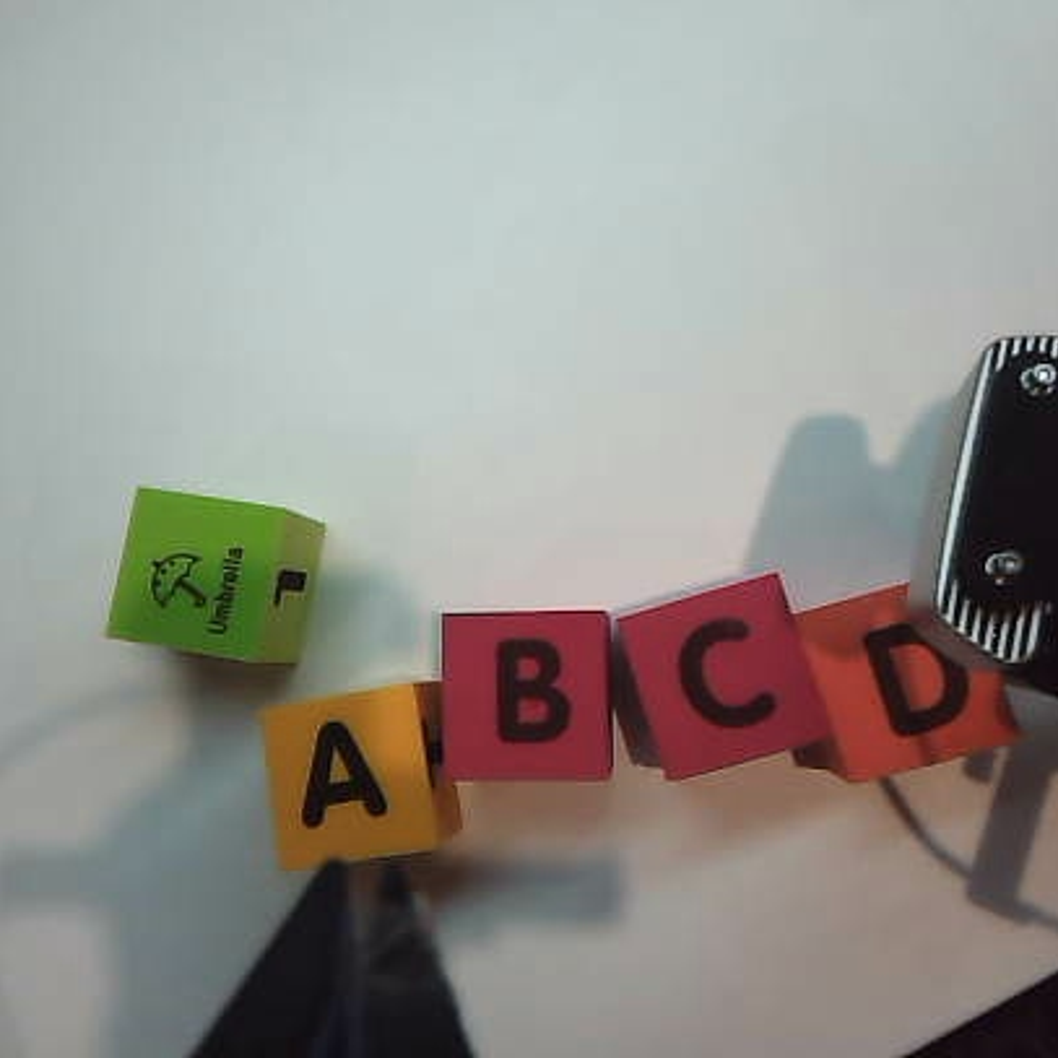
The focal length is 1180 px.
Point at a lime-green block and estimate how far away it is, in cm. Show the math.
Location: (219, 575)
Edges: (122, 558), (311, 594)
Apparent span = √((311 - 122)² + (594 - 558)²) = 192 px
True span ≈ 6.5 cm
Depth = focal length · true span / apparent span = 1180 · 6.5 / 192 = 39.9 cm
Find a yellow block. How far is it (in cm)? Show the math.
Location: (357, 786)
Edges: (271, 789), (438, 763)
Apparent span = √((438 - 271)² + (789 - 763)²) = 169 px
True span ≈ 5.0 cm
Depth = focal length · true span / apparent span = 1180 · 5.0 / 169 = 34.9 cm
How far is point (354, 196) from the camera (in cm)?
45.4
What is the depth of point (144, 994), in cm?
41.0
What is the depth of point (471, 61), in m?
0.457
